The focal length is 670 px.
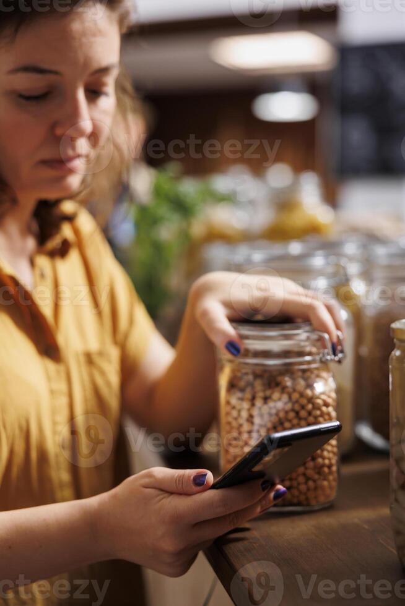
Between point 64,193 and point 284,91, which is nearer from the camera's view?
point 64,193

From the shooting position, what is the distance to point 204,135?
6.02 metres

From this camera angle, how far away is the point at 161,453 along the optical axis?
928 mm

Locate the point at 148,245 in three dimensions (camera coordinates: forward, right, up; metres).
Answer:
(1.30, -0.10, 0.11)

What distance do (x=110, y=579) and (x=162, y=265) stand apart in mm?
593

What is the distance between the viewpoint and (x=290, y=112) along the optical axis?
15.8ft

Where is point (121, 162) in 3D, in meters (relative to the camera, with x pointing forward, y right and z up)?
(1.08, -0.13, 0.23)

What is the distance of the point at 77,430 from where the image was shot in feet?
2.77

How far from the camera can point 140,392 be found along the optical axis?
37.6 inches

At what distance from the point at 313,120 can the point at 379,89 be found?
298 cm

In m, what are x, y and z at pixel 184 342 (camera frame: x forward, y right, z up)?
(0.85, -0.02, -0.05)

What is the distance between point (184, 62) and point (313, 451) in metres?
4.72

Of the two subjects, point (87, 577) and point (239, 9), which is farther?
point (239, 9)

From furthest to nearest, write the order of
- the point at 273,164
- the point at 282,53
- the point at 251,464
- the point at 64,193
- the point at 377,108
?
the point at 273,164 > the point at 282,53 > the point at 377,108 > the point at 64,193 > the point at 251,464

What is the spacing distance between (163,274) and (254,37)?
215 cm

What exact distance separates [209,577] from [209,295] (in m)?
0.31

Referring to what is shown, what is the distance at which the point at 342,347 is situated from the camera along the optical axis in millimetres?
649

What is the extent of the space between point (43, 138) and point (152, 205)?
63 cm

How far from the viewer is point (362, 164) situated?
297cm

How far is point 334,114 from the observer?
295 cm

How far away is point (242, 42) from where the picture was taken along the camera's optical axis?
10.7 feet

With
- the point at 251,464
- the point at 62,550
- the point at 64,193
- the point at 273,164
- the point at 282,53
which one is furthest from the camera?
the point at 273,164

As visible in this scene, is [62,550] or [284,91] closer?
[62,550]
